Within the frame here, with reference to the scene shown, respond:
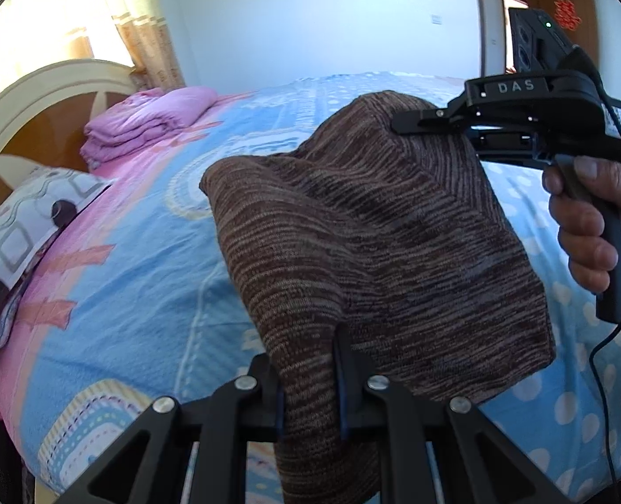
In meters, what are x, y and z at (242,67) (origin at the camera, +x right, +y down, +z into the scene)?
(-0.552, -1.515, 1.773)

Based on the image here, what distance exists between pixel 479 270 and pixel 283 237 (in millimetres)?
114

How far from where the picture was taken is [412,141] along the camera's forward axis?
153mm

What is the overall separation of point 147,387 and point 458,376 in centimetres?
23.3

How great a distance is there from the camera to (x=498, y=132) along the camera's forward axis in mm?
142

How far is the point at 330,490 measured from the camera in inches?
2.65

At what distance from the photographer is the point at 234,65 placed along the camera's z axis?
1.76m

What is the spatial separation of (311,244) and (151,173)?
58.7cm

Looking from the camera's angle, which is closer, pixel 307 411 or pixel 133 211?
pixel 307 411

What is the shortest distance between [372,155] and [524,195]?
0.30 m

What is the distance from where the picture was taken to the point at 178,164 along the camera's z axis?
542mm

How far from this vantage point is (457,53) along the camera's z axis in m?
1.55

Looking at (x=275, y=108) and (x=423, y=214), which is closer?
(x=423, y=214)

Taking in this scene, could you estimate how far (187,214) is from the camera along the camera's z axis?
371 mm

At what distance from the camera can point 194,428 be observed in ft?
0.19

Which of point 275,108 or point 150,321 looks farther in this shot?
point 275,108

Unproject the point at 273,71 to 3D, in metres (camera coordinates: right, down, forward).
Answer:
(-0.294, -1.459, 1.802)
